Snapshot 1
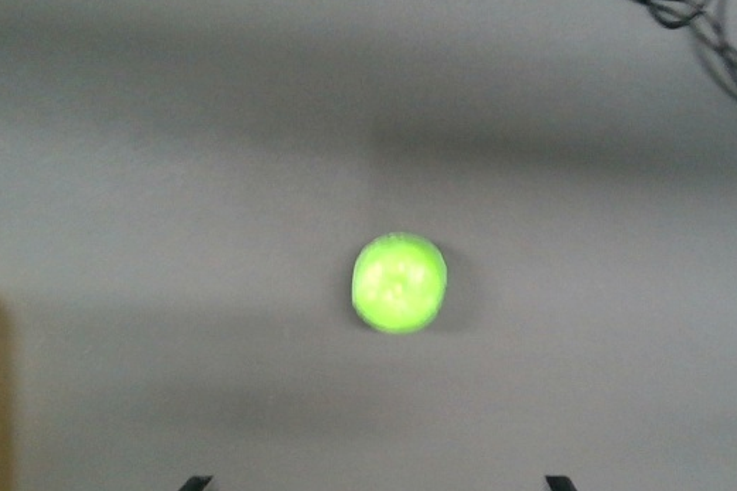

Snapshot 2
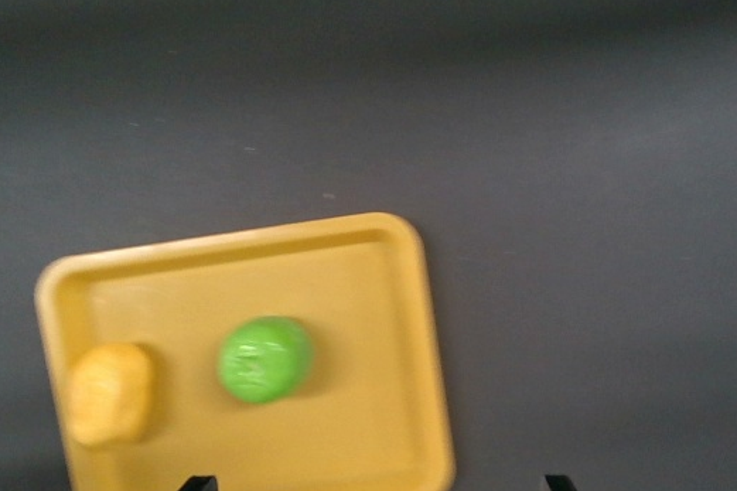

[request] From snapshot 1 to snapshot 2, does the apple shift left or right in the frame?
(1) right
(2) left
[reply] (2)
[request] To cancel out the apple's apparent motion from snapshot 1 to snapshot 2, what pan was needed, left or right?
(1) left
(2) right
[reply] (1)
